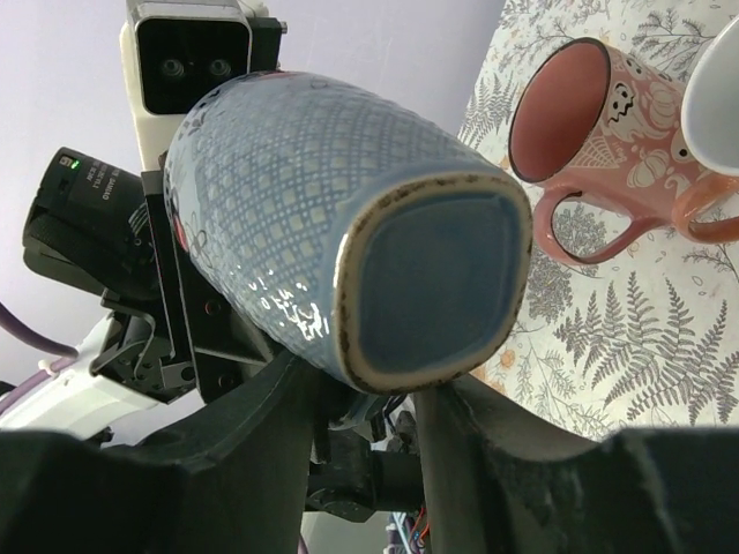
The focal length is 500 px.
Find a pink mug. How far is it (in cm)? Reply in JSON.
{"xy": [597, 147], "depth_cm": 27.0}
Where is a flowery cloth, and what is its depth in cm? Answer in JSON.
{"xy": [689, 334], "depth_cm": 31.2}
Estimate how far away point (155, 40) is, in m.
0.179
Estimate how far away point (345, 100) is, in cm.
10.4
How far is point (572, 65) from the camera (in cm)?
29.9
